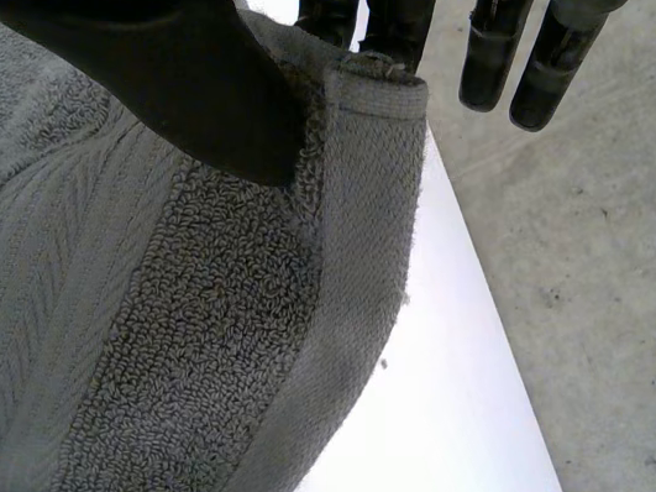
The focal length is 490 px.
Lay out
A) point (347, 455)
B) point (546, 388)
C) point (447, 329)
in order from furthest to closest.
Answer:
point (546, 388), point (447, 329), point (347, 455)

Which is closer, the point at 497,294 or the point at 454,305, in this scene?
the point at 454,305

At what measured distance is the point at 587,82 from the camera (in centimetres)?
60.7

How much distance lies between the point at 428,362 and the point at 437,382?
0.066ft

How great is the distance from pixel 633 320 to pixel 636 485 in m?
0.18

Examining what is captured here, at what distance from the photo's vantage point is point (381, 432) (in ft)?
1.11

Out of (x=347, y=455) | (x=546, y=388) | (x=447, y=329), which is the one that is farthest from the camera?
(x=546, y=388)

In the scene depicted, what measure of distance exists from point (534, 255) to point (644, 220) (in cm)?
13.1

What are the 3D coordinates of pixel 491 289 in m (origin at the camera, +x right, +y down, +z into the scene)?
(0.221, 0.059, 0.656)

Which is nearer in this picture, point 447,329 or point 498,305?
point 447,329

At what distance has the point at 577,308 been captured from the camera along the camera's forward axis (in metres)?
0.59

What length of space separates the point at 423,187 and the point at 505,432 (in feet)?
0.97

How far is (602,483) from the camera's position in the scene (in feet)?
1.82

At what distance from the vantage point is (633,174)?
22.27 inches

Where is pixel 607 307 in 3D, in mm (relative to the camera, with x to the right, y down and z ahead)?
(332, 73, 569)

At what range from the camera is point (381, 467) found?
32.5 centimetres

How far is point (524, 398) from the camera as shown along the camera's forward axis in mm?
598

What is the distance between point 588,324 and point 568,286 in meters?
0.05

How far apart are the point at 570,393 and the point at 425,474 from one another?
314 millimetres

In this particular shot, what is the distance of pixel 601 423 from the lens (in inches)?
22.08

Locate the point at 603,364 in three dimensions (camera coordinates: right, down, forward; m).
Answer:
(0.325, 0.139, 0.566)

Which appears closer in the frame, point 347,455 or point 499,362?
point 347,455

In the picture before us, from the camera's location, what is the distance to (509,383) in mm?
575
